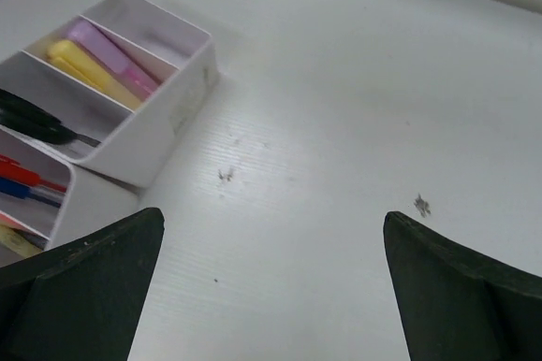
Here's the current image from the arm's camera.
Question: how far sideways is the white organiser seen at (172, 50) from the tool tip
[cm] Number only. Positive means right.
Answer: -11.1

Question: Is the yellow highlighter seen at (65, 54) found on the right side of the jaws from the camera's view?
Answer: No

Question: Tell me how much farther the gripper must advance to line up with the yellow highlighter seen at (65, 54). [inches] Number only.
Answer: 6.1

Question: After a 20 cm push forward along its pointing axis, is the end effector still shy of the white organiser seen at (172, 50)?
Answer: Yes

